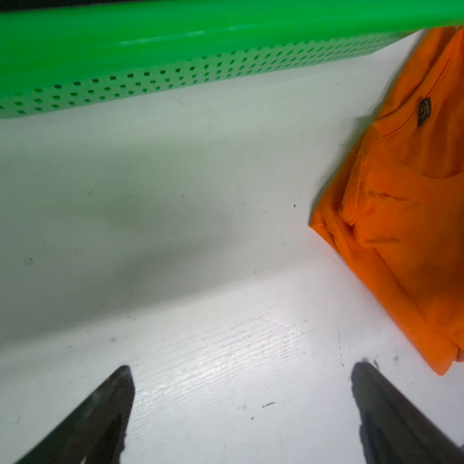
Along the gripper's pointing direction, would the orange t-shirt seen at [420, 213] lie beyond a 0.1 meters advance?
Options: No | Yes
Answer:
Yes
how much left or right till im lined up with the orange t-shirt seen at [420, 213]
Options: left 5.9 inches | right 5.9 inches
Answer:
right 5.9 inches
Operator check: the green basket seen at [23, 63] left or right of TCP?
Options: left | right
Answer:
left
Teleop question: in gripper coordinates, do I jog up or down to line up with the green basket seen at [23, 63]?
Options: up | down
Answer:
up
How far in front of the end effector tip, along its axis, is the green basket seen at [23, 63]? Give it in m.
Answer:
0.012 meters
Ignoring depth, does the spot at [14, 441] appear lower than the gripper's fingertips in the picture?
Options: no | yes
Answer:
yes
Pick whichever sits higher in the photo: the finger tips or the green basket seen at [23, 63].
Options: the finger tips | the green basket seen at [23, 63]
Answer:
the green basket seen at [23, 63]
